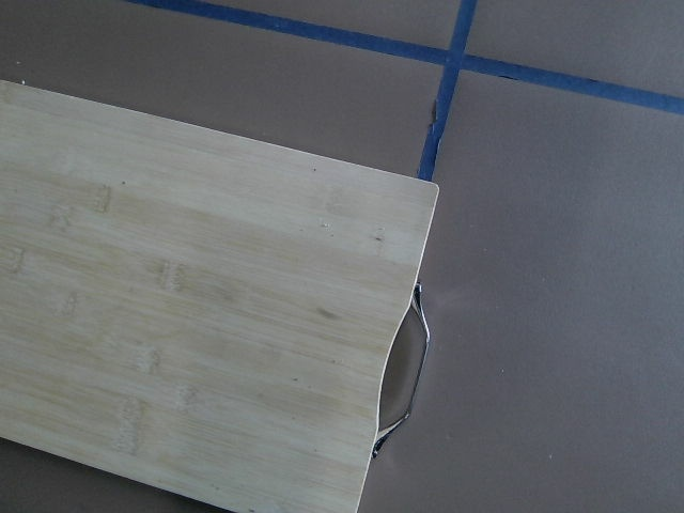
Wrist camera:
<question>distance camera the surface at (478, 217)
Report lengths in millimeters.</question>
<answer>It's about 332 millimeters away.</answer>
<question>Any idea how far the surface at (88, 237) is from the surface at (412, 376) (millimeters)?</question>
<answer>About 243 millimeters, straight-line.</answer>
<question>What depth would a depth sensor at the camera report for the surface at (88, 237) (millimeters)?</question>
<answer>Approximately 343 millimeters.</answer>
